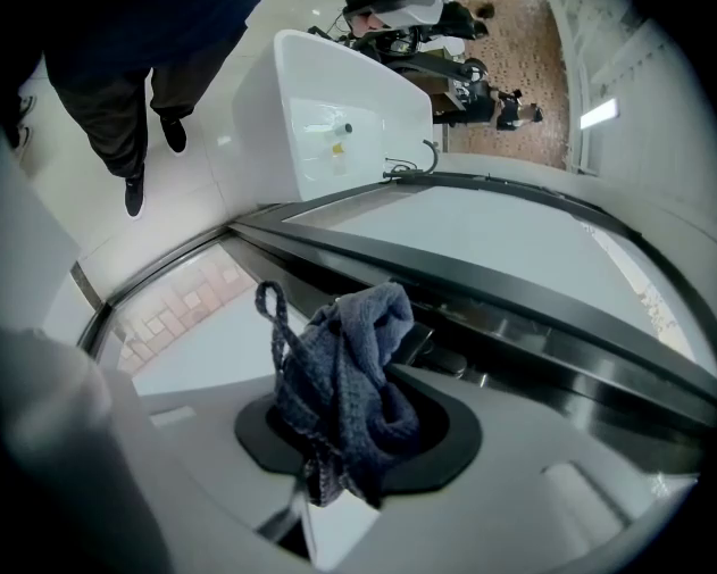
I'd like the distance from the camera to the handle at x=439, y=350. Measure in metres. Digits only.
0.178
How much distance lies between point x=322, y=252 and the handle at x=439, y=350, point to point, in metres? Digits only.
0.271
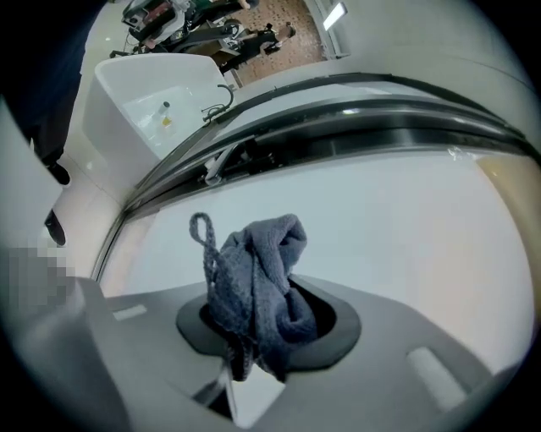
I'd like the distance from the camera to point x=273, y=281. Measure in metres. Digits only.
0.081
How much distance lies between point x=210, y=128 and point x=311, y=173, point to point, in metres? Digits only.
1.725
